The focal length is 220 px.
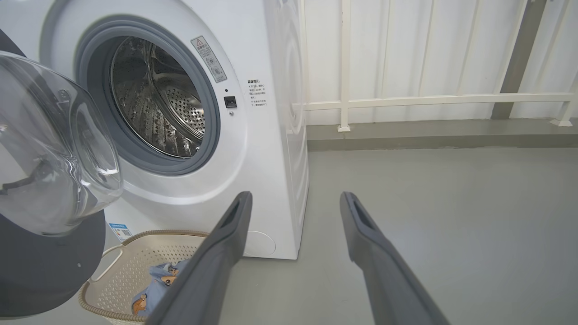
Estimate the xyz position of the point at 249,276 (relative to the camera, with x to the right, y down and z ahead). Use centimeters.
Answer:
(-10.5, 30.5, 59.4)

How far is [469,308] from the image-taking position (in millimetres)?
463

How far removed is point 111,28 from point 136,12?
61 millimetres

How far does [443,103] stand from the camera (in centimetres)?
107.8

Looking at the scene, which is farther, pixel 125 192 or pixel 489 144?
pixel 489 144

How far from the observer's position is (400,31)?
3.222ft

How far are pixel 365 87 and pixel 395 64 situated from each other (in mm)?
169

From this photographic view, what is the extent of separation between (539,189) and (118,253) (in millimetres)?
1353

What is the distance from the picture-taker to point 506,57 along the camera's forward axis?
954mm

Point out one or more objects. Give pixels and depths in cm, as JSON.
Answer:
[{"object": "basket", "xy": [126, 271], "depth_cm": 55.6}, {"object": "white railing", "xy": [429, 99], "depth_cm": 108.3}]

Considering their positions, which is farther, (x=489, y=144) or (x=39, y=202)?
(x=489, y=144)

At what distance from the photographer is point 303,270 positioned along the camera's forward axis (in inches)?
23.33

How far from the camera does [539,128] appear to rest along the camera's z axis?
1.025 meters

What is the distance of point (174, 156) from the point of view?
55.1 cm

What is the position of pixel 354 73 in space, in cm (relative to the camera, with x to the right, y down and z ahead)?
(32.4, -43.6, 110.3)

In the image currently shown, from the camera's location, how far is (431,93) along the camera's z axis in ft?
3.587

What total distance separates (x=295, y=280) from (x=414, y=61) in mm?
1071

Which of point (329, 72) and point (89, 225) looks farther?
point (329, 72)
